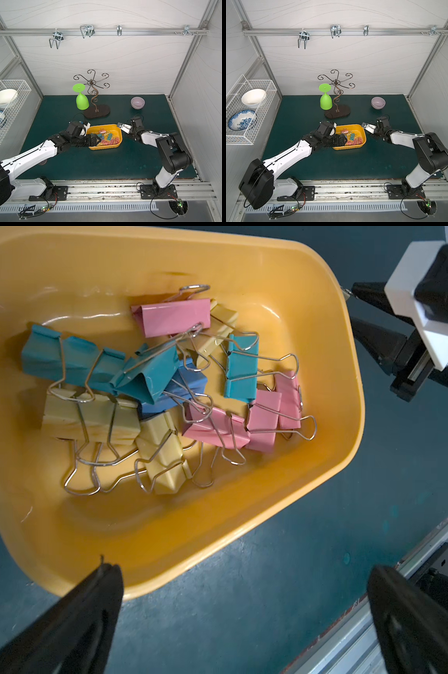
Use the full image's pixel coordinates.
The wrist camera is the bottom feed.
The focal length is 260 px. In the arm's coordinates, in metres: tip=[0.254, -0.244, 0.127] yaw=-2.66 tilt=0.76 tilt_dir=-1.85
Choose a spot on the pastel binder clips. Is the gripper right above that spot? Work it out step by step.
Pastel binder clips: at (158, 387)
Spot straight below the gripper: (176, 527)
Error right in the picture ≈ -0.012 m
Error up in the picture ≈ 0.079 m
Picture right, in the arm's axes = (cos(yaw), sin(yaw)) = (cos(-2.66), sin(-2.66)) = (-0.886, -0.463)
Picture up, in the arm's axes = (-sin(yaw), cos(yaw)) = (0.463, -0.886)
Move = error right · picture right + error up · picture up = -0.012 · (-0.886, -0.463) + 0.079 · (0.463, -0.886) = (0.047, -0.064) m
Goal = tip + move = (0.254, -0.244) + (0.047, -0.064) = (0.301, -0.308) m
Distance to move = √(0.047² + (-0.064)²) = 0.079 m
Lined up (within 0.02 m)? 0.079 ≥ 0.02, so no
